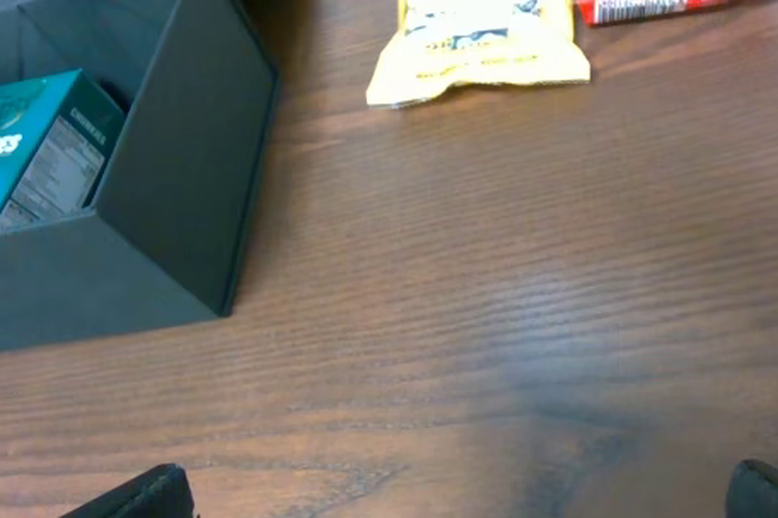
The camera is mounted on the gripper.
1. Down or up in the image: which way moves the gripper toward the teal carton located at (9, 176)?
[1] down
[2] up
[2] up
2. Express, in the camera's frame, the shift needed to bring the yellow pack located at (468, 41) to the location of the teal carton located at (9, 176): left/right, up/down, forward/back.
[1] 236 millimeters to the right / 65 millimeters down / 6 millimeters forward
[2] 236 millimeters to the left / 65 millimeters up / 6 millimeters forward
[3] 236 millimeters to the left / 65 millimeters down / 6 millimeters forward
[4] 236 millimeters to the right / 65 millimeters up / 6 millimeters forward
[3] 236 millimeters to the left / 65 millimeters down / 6 millimeters forward
